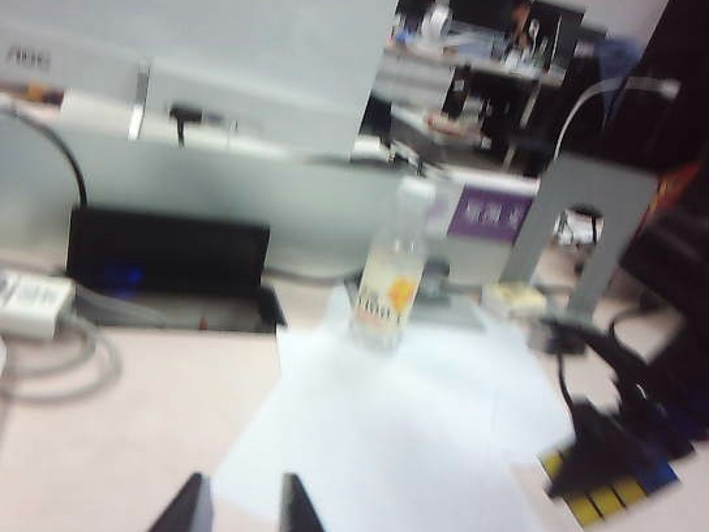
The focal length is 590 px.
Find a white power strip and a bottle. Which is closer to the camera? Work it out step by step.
White power strip: pixel (26, 308), depth ≈ 54.8 cm
Bottle: pixel (391, 275), depth ≈ 64.5 cm
Comparison: 54.8 < 64.5
Closer: white power strip
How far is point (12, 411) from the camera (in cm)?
49.1
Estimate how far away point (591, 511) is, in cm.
42.1
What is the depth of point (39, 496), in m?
0.427
